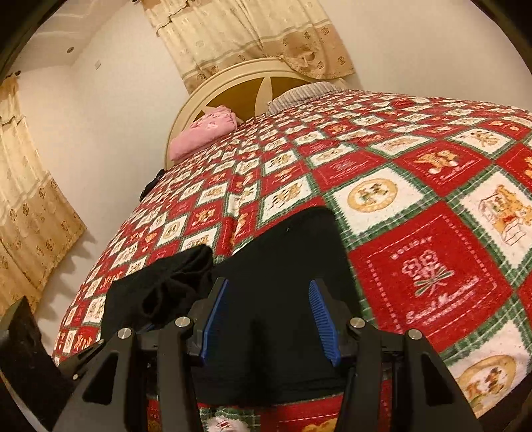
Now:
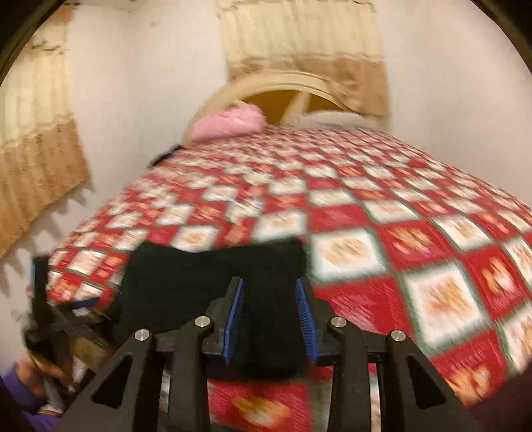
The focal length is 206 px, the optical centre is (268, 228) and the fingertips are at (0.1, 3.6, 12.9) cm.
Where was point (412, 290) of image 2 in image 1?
[470, 209]
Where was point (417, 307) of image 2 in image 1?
[485, 226]
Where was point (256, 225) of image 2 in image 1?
[260, 208]
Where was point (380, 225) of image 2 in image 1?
[396, 158]
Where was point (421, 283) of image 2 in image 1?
[476, 200]
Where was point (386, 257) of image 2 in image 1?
[422, 185]
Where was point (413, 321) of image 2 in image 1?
[488, 243]
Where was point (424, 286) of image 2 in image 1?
[481, 201]
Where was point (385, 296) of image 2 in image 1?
[444, 225]
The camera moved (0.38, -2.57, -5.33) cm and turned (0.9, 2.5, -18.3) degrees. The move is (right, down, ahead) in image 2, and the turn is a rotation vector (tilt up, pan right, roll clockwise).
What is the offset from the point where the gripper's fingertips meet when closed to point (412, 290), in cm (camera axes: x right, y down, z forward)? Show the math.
Match in image 1: (470, 209)
Lens distortion: too large to triangulate
Estimated depth ≈ 15.9 cm
Right of the camera ≈ 14.2 cm
Down from the camera ≈ 6.1 cm
Offset = (right, down, depth) - fingertips = (14.2, 6.1, 15.9) - (0.1, 3.6, 12.9) = (14.1, 2.5, 3.0) cm
Is that point where the fingertips would close? no
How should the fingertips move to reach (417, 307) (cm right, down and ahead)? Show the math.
Match in image 1: (485, 226)
Lens distortion: too large to triangulate
Estimated depth ≈ 14.3 cm
Right of the camera ≈ 13.9 cm
Down from the camera ≈ 7.3 cm
Offset = (right, down, depth) - fingertips = (13.9, 7.3, 14.3) - (0.1, 3.6, 12.9) = (13.8, 3.7, 1.4) cm
Is that point where the fingertips would close? no
